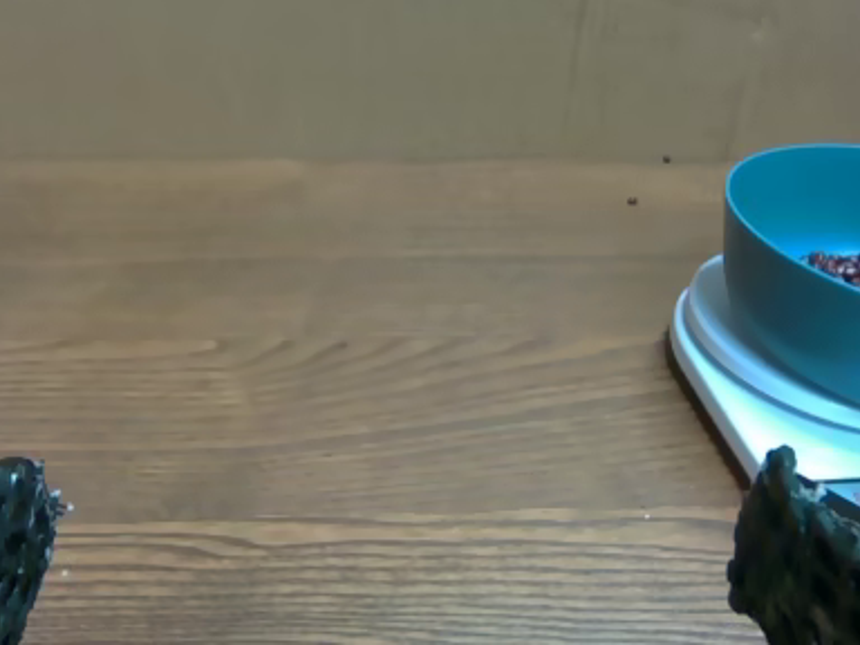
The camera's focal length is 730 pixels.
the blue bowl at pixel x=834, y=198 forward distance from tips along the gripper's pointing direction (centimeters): 29.8
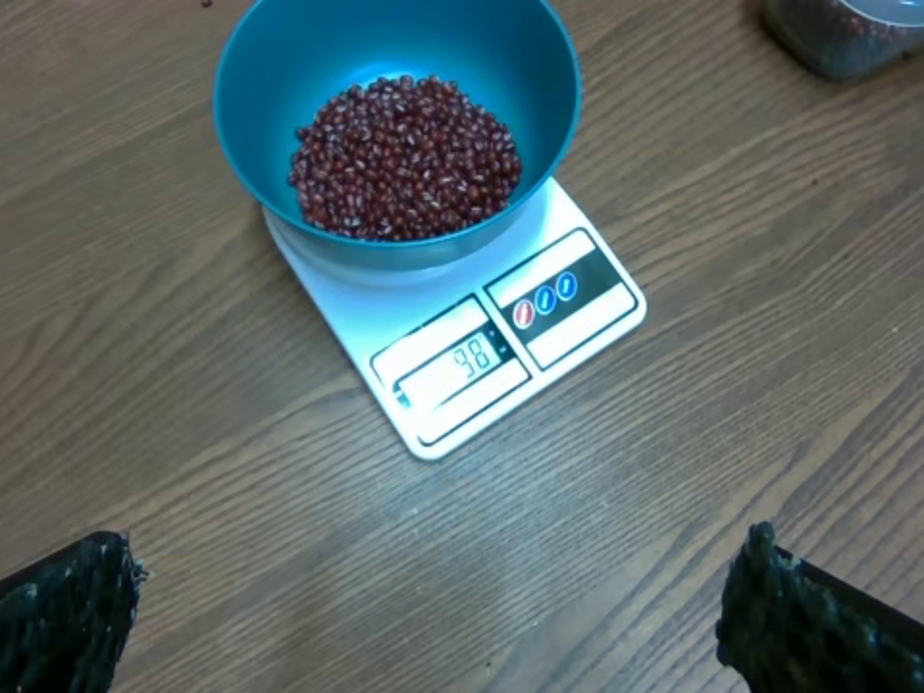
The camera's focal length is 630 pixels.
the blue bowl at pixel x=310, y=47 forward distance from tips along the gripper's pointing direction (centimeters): 29.0
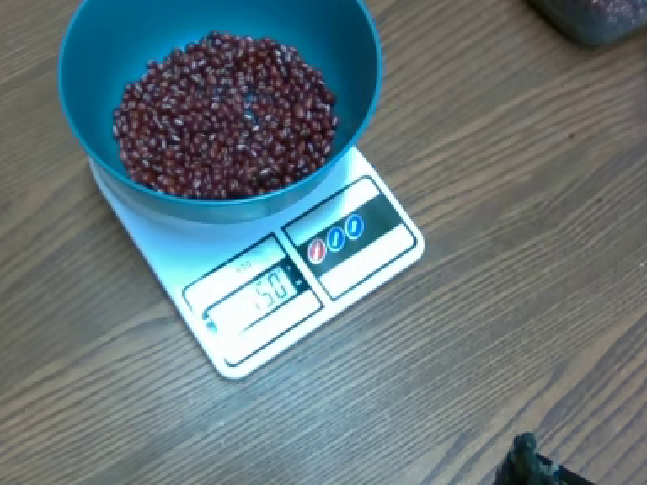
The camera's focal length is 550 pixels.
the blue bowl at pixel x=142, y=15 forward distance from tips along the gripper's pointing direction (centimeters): 29.6
